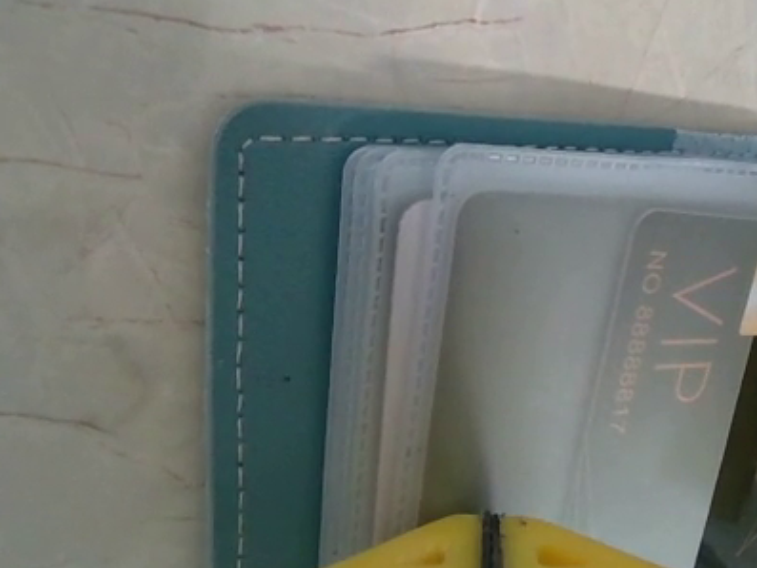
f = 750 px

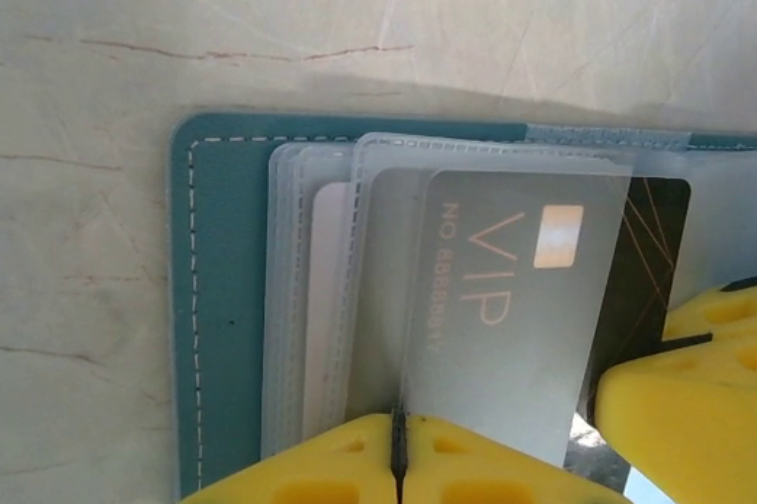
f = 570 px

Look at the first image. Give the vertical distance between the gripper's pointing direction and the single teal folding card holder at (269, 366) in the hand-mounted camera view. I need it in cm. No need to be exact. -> up 3
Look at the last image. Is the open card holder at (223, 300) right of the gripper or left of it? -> left
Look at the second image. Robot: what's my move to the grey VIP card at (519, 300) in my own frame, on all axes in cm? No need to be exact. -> right 2, then up 2, then forward 1
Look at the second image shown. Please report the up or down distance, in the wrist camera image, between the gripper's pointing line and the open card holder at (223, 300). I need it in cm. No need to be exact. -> up 3
